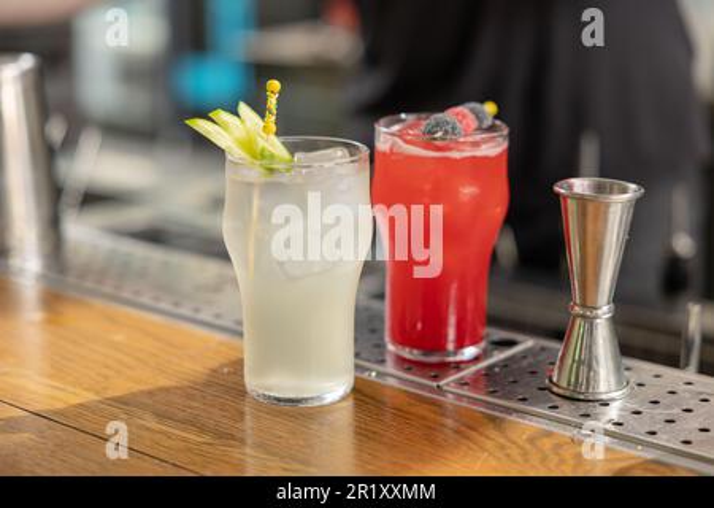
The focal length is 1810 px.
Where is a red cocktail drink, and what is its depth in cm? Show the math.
Pixel: (446, 226)
Opposite edges: (424, 115), (437, 359)
Apparent size = sqrt((437 - 424)**2 + (359 - 115)**2) = 244 px
Real size ~ 14.4 cm
Depth = focal length * real size / apparent size = 1810 * 14.4 / 244 = 106.8 cm
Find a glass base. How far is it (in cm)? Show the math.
Pixel: (302, 399)
Opposite edges: (253, 397), (348, 394)
Apparent size = sqrt((348 - 253)**2 + (397 - 394)**2) = 95 px
Real size ~ 5.3 cm
Depth = focal length * real size / apparent size = 1810 * 5.3 / 95 = 101.0 cm
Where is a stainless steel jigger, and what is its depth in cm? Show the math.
Pixel: (592, 286)
Opposite edges: (587, 399), (598, 178)
Apparent size = sqrt((598 - 587)**2 + (399 - 178)**2) = 221 px
Real size ~ 12.3 cm
Depth = focal length * real size / apparent size = 1810 * 12.3 / 221 = 100.7 cm
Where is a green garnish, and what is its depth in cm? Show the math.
Pixel: (243, 137)
Opposite edges: (192, 118), (292, 161)
Apparent size = sqrt((292 - 192)**2 + (161 - 118)**2) = 109 px
Real size ~ 5.9 cm
Depth = focal length * real size / apparent size = 1810 * 5.9 / 109 = 98.0 cm
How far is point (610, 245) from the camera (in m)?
0.99
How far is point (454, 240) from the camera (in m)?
1.06
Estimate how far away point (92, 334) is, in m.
1.14
